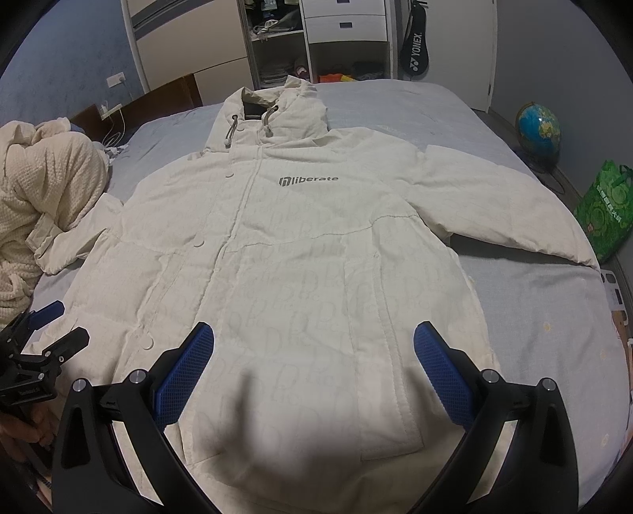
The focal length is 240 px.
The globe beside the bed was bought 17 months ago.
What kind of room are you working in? You are working in a bedroom.
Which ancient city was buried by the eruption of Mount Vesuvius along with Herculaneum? Pompeii was buried along with Herculaneum in AD 79.
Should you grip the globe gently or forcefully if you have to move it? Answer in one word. Gently
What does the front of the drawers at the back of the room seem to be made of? White-painted wood or laminate
Does the grey chest logo at (309, 181) or the point at (292, 358) sit farther from the camera? The grey chest logo at (309, 181).
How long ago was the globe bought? The globe was bought 17 months ago.
